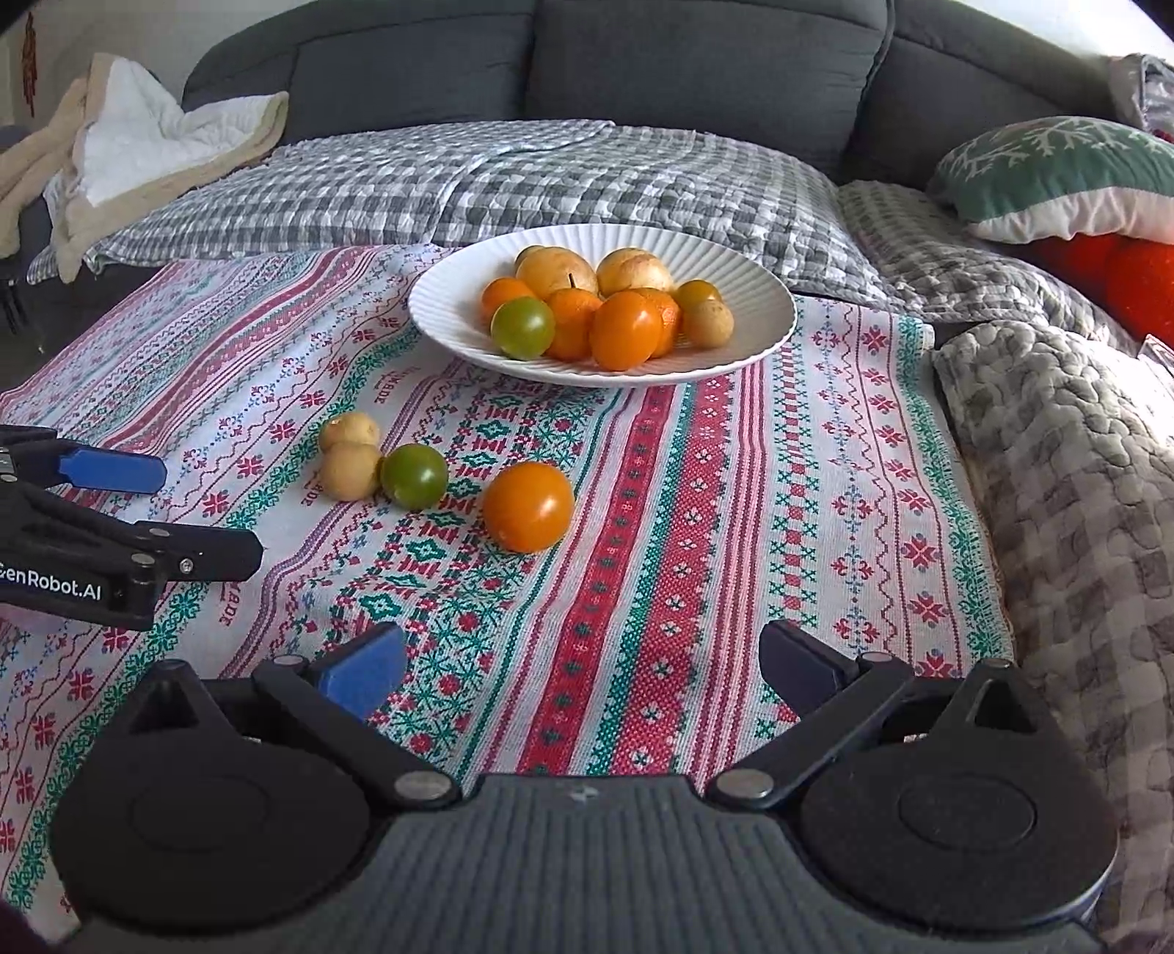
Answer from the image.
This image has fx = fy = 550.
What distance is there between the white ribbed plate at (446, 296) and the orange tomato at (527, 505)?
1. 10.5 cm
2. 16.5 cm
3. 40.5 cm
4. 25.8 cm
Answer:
2.
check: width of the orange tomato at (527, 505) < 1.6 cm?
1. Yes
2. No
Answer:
2.
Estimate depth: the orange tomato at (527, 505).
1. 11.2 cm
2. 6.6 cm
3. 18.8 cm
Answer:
3.
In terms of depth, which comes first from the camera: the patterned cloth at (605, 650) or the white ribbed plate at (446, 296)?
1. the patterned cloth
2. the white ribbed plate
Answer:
1.
